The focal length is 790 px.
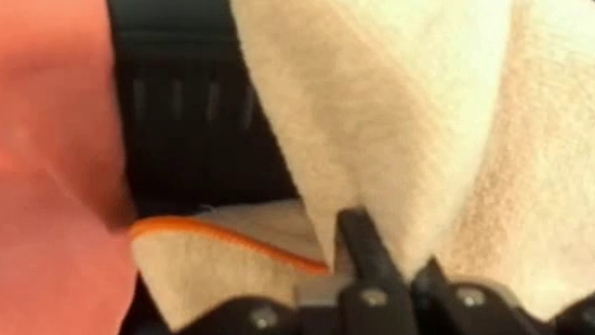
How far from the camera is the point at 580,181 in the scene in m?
0.184

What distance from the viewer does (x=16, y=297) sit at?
0.313 m

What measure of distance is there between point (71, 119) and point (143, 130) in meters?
0.024

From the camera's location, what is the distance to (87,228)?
255 mm

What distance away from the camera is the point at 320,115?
15.8 centimetres

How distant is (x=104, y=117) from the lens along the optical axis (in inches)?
8.02

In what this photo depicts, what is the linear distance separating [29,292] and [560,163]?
0.696 feet

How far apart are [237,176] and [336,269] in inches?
3.88

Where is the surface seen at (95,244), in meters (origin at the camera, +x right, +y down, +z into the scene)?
(-0.070, 0.027, 0.271)

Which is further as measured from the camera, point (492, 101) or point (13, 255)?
point (13, 255)

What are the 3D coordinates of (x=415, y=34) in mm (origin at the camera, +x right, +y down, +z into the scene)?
(21, -24, 147)

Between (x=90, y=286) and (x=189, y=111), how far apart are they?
4.50 inches

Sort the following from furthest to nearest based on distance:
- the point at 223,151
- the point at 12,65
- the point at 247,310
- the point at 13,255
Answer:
the point at 13,255, the point at 223,151, the point at 12,65, the point at 247,310

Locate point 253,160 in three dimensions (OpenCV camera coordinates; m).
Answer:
(-0.013, -0.002, 0.237)

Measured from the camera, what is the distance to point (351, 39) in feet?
0.480

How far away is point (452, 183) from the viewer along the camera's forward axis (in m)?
0.150

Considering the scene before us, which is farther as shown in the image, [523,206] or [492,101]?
[523,206]

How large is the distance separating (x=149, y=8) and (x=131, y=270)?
128mm

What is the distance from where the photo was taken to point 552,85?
0.604ft

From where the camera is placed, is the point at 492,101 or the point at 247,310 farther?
the point at 492,101

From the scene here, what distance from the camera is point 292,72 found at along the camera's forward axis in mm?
156

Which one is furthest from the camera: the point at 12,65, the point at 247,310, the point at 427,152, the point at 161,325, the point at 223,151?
the point at 161,325

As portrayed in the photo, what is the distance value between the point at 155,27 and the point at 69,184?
0.065m
